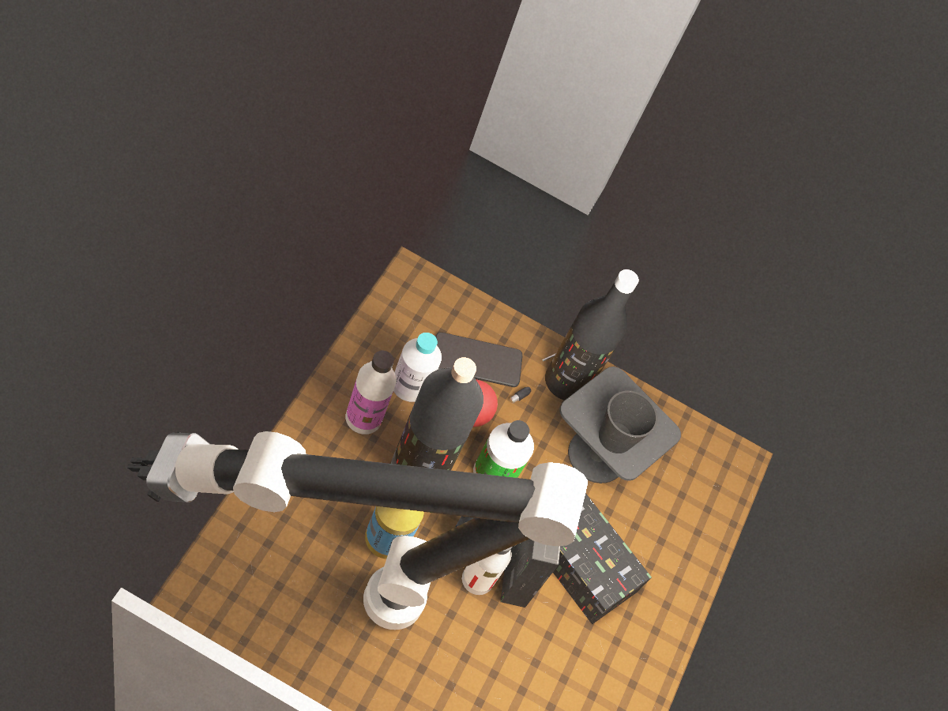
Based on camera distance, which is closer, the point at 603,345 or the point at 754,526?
the point at 603,345

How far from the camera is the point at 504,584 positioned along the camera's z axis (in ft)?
5.996

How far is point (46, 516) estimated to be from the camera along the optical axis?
8.721 ft

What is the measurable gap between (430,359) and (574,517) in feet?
1.749

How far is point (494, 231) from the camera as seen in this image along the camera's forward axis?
3325mm

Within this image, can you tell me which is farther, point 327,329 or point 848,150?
point 848,150

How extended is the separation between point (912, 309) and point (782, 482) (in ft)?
2.466

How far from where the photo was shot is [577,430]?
6.108ft

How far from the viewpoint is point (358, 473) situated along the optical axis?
145.2 centimetres

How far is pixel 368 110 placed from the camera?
3.435 meters

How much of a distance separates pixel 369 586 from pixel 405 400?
32.6 cm

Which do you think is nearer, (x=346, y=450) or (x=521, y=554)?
(x=521, y=554)

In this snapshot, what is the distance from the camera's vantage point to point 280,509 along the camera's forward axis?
148.4cm

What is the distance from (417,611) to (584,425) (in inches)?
14.48

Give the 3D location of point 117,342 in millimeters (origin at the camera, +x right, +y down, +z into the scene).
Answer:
(-823, -30, 2903)

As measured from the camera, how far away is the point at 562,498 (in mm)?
1405

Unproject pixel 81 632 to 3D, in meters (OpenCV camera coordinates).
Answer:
(-0.796, 0.562, 2.554)

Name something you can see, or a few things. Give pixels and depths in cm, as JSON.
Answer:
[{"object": "bottle", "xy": [441, 418], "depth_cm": 168.5}, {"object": "cup", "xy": [626, 421], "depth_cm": 187.1}]
